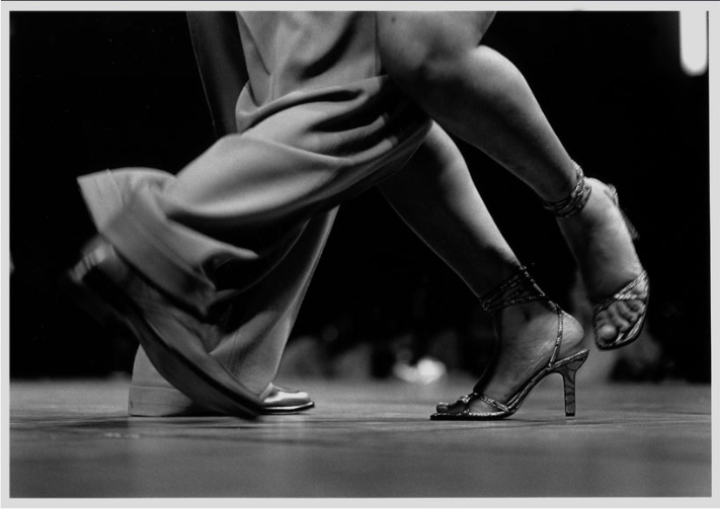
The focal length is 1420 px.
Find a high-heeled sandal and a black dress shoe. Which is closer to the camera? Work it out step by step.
High-heeled sandal: pixel (626, 290), depth: about 176.0 cm
Black dress shoe: pixel (157, 331), depth: about 153.2 cm
Compare the depths: 153.2 < 176.0
Closer to the camera: black dress shoe
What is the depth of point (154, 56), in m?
1.788
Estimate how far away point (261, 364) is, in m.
1.767
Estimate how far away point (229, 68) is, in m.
1.743
